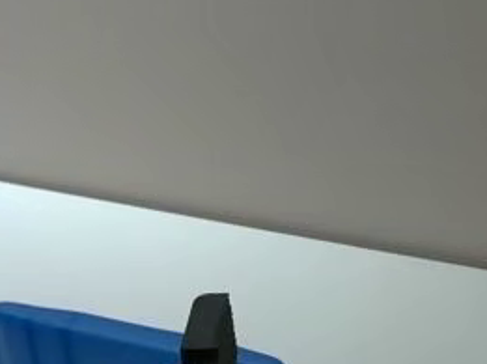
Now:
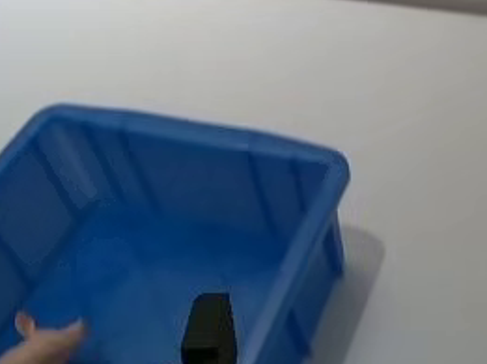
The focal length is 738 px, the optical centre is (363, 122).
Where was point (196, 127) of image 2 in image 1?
[140, 331]
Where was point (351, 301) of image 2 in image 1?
out of view
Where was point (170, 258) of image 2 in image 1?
out of view
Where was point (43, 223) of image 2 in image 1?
out of view
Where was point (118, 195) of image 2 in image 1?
out of view
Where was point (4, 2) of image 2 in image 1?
out of view
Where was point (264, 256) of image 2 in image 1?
out of view
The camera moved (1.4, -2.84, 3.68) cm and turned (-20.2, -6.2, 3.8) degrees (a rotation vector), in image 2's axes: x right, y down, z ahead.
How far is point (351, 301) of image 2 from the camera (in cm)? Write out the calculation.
Same point in image 1: out of view, so can't triangulate
Estimated depth ~ 37.7 cm
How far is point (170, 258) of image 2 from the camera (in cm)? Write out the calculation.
Same point in image 1: out of view, so can't triangulate
Estimated depth ~ 40.2 cm
